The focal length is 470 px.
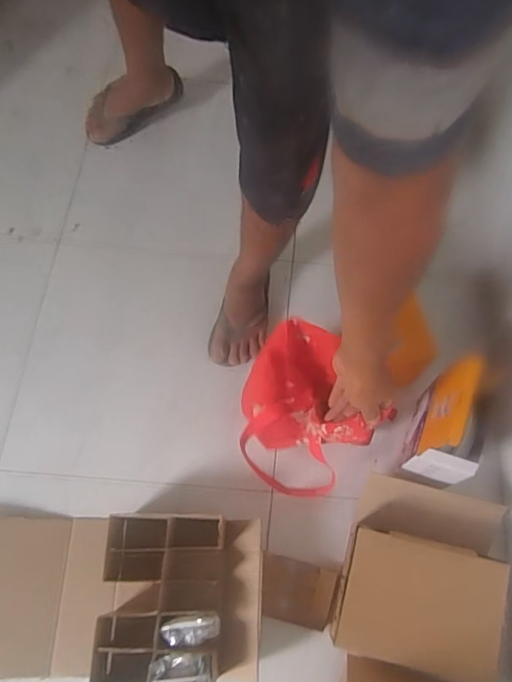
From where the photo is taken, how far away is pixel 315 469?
84.2cm

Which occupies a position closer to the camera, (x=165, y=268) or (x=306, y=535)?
(x=306, y=535)

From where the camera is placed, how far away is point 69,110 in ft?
4.019

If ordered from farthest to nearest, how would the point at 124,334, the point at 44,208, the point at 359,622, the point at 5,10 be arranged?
the point at 5,10 > the point at 44,208 > the point at 124,334 > the point at 359,622

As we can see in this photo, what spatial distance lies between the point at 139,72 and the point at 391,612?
1086 millimetres

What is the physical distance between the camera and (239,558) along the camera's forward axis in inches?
29.21

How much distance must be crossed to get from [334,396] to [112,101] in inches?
31.44

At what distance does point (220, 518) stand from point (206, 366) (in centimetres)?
32.6

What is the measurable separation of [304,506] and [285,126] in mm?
616

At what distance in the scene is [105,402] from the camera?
926 mm

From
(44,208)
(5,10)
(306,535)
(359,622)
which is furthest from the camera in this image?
(5,10)

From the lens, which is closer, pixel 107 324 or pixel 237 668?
pixel 237 668

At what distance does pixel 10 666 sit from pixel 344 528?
1.910ft

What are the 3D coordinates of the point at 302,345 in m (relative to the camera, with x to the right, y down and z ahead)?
(0.075, 0.016, 0.716)

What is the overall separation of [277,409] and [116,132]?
759 mm

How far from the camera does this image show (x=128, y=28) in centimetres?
97.6

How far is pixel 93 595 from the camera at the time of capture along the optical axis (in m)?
0.757

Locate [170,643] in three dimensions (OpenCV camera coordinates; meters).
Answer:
(-0.126, 0.456, 0.649)

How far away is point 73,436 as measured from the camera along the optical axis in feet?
2.931

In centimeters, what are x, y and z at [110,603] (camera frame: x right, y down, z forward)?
(-24.2, 45.0, 75.5)

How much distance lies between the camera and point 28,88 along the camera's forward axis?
1.269m

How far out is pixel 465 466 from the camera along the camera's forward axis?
66.5cm

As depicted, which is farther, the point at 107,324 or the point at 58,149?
the point at 58,149
